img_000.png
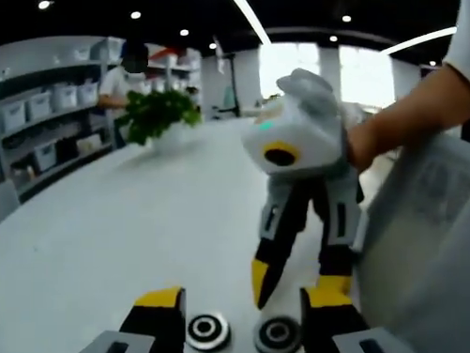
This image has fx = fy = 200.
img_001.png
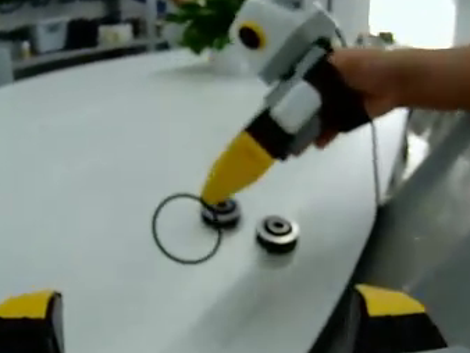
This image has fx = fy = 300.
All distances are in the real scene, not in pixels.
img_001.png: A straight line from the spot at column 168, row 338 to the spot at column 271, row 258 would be 12.3 centimetres long.
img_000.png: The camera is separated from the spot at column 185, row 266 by 23.3 centimetres.
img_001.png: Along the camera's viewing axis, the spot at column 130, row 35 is 240.8 centimetres out.
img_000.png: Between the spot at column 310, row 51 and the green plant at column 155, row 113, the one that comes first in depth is the green plant at column 155, row 113.
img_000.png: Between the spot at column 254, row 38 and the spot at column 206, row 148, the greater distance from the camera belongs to the spot at column 254, row 38.
